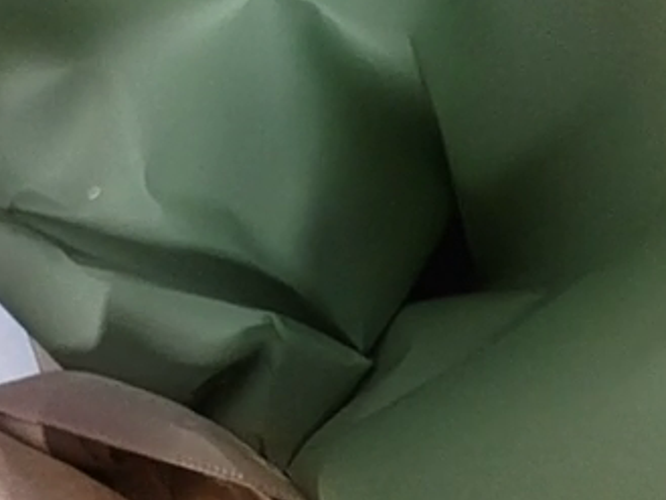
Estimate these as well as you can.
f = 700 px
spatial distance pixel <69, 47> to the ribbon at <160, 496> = 8 centimeters.
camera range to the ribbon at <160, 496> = 11 centimeters.
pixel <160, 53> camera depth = 12 centimeters.
